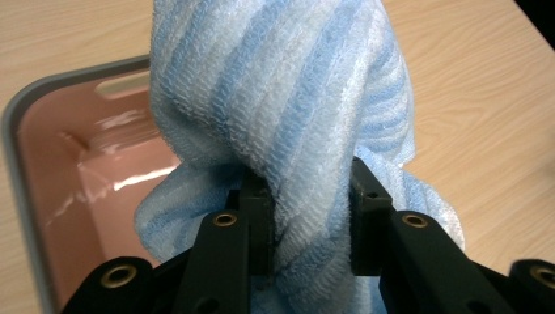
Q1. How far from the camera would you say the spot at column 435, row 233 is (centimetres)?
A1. ~6.7 centimetres.

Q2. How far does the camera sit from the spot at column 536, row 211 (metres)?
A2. ~0.360 metres.

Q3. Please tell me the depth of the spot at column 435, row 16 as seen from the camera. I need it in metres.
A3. ~0.441 metres.

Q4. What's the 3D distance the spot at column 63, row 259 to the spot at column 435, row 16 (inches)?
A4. ~21.6 inches.

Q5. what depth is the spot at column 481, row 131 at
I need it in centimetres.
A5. ~38.4 centimetres.

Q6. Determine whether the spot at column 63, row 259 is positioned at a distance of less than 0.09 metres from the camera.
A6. No.

